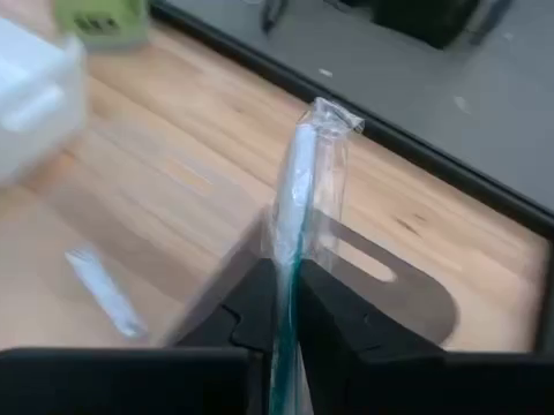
The segment joining the spot at pixel [150, 307] and the wrapped toothbrush at [296, 219] has a length of 210 mm.
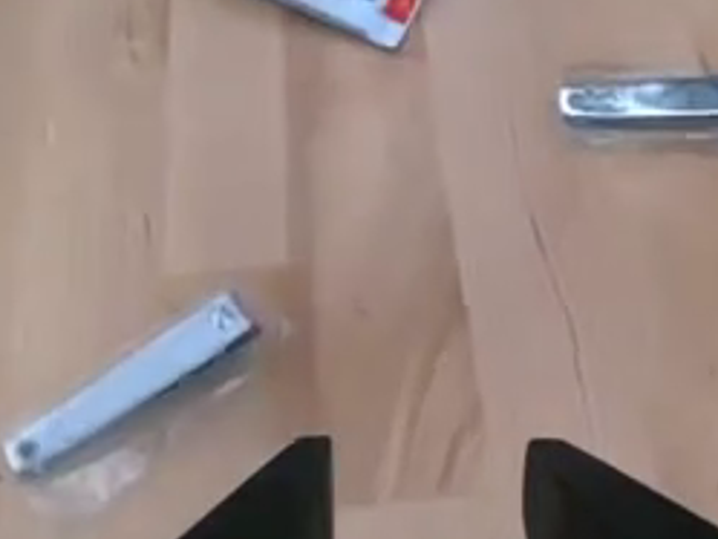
The segment joining the spot at pixel [174, 27] and the silver nail clipper at [131, 384] has a length of 149 mm.
